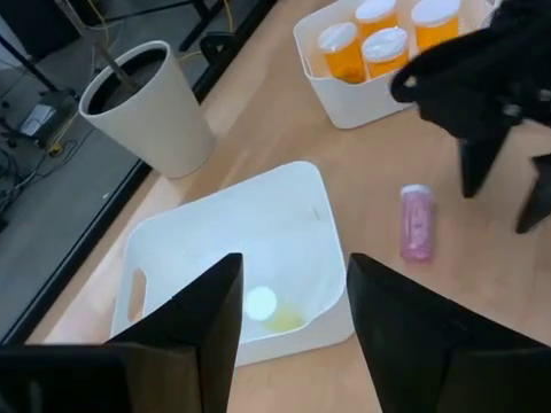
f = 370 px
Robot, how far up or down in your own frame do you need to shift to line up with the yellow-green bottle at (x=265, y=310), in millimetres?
down by 104
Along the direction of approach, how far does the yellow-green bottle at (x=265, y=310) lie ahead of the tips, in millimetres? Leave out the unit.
131
